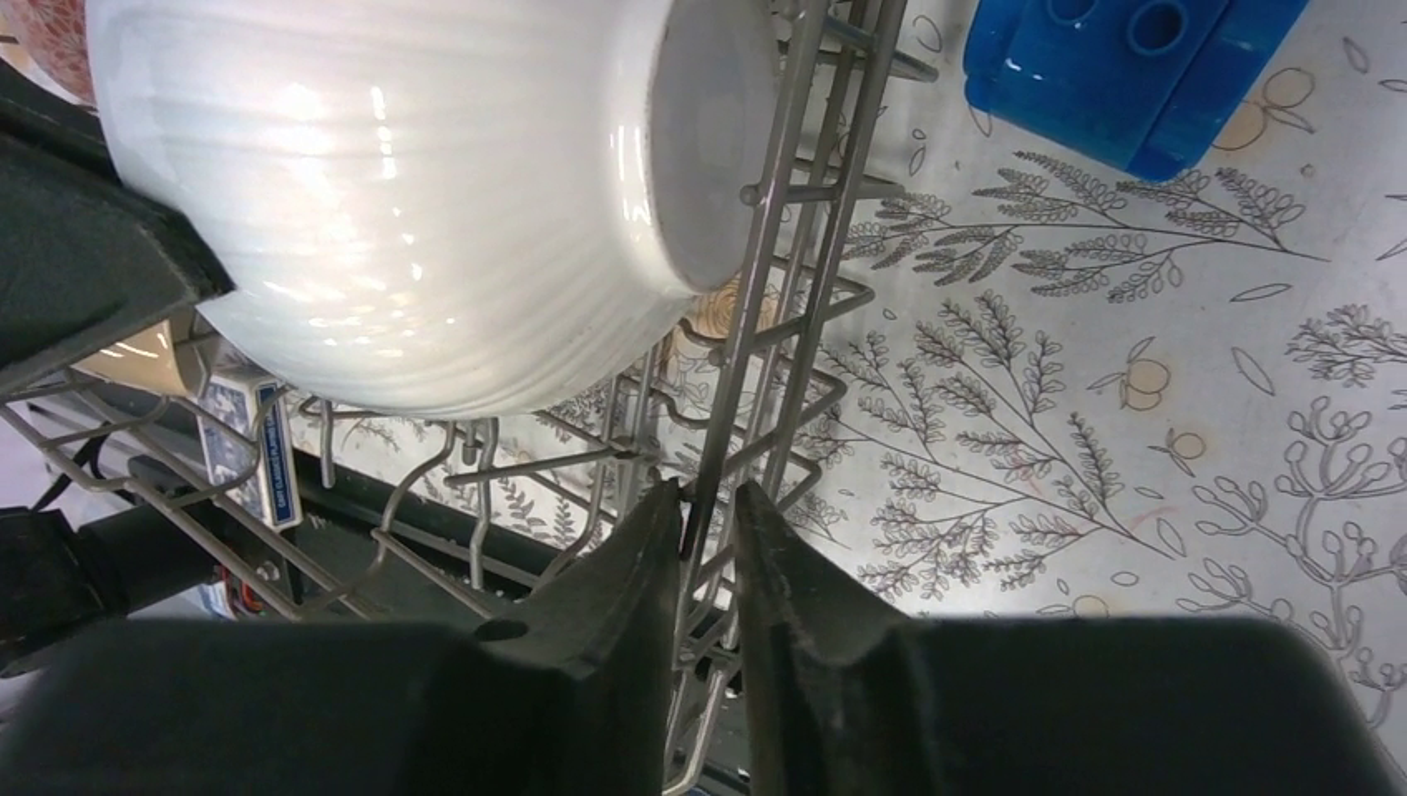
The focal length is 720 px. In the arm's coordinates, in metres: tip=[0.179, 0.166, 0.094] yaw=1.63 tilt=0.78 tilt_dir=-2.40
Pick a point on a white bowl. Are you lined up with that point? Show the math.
White bowl: pixel (452, 169)
Where the gripper would land if lowered vertically: (861, 392)
Offset right in the image ~ -0.004 m
Offset up in the image ~ 0.063 m
Image right, in the arm's axes = (cos(yaw), sin(yaw)) = (cos(1.63), sin(1.63)) = (-0.059, 0.998)
Image up, in the arm's axes = (-sin(yaw), cos(yaw)) = (-0.998, -0.059)
Move = offset right * image right + offset up * image up = -0.004 * (-0.059, 0.998) + 0.063 * (-0.998, -0.059) = (-0.063, -0.008) m
Target = tip + move = (0.179, 0.166) + (-0.063, -0.008) = (0.116, 0.158) m
Length of the move = sqrt((-0.063)**2 + (-0.008)**2) = 0.064 m
Lined up (within 0.02 m)? 0.064 >= 0.02, so no
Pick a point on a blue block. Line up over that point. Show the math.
Blue block: pixel (1120, 75)
Where the gripper would land if lowered vertically: (861, 392)
Offset right in the image ~ 0.062 m
Offset up in the image ~ 0.081 m
Image right, in the arm's axes = (cos(yaw), sin(yaw)) = (cos(1.63), sin(1.63)) = (-0.059, 0.998)
Image up, in the arm's axes = (-sin(yaw), cos(yaw)) = (-0.998, -0.059)
Move = offset right * image right + offset up * image up = 0.062 * (-0.059, 0.998) + 0.081 * (-0.998, -0.059) = (-0.084, 0.057) m
Target = tip + move = (0.179, 0.166) + (-0.084, 0.057) = (0.095, 0.223) m
Length of the move = sqrt((-0.084)**2 + 0.057**2) = 0.102 m
Already lined up (within 0.02 m)? 0.102 >= 0.02, so no
